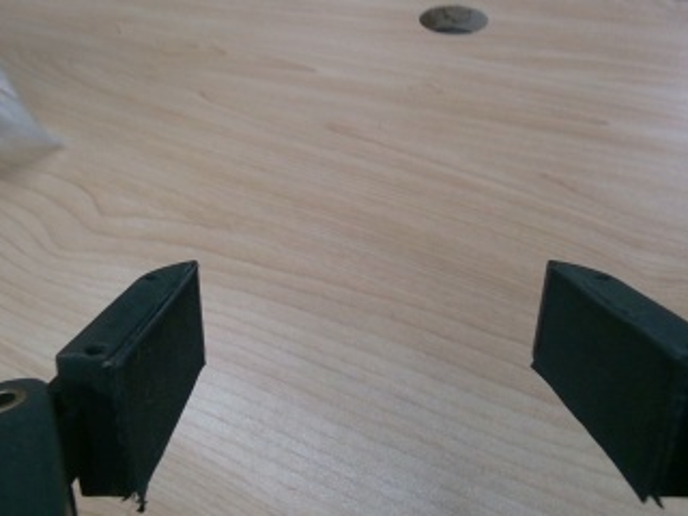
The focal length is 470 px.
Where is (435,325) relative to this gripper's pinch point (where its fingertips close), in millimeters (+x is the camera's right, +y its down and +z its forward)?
(30, 20, 69)

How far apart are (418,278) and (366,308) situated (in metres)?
0.026

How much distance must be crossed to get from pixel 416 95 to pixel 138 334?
9.92 inches

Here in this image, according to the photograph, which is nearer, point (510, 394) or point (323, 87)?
point (510, 394)

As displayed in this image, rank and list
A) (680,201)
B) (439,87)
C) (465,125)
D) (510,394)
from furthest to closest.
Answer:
(439,87) → (465,125) → (680,201) → (510,394)

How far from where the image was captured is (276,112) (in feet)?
0.911

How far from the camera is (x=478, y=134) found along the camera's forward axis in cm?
25.7

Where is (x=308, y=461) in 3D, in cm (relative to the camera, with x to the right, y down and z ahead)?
(-1.2, 6.6, 15.1)

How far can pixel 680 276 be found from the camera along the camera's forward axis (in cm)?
19.2

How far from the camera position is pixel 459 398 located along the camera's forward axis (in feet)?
0.534

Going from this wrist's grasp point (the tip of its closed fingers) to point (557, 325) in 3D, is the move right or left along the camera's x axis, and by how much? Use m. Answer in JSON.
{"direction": "right", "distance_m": 0.036}

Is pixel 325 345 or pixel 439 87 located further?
pixel 439 87

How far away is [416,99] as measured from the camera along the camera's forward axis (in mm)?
280

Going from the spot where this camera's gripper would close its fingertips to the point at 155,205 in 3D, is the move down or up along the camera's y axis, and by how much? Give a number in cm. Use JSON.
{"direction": "up", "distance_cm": 3.3}

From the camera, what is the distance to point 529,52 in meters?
0.310

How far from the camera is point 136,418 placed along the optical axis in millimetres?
67

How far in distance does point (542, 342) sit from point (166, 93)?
11.07 inches

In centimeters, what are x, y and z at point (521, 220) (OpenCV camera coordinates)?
(8.1, -1.7, 21.5)

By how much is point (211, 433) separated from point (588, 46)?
326 millimetres

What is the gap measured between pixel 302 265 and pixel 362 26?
22.6cm

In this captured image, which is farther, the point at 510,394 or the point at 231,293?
the point at 231,293

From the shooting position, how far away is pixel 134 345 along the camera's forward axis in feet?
0.219

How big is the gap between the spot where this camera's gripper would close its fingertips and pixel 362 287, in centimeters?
8.2

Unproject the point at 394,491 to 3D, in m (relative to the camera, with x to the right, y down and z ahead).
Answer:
(0.016, 0.072, 0.145)

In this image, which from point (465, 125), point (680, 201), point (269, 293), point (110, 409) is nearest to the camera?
point (110, 409)

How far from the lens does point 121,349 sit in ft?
0.213
